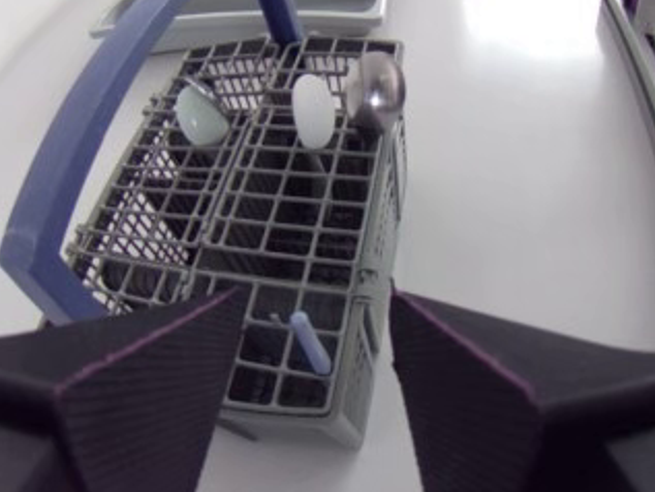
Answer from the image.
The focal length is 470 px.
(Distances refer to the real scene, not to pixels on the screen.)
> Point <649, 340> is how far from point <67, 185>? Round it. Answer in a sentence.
The direct distance between point <67, 185> and point <649, 340> works out to 33 cm.
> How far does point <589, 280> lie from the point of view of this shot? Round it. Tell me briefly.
Point <589, 280> lies at roughly 28 cm from the camera.
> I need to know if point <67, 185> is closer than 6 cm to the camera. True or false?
False
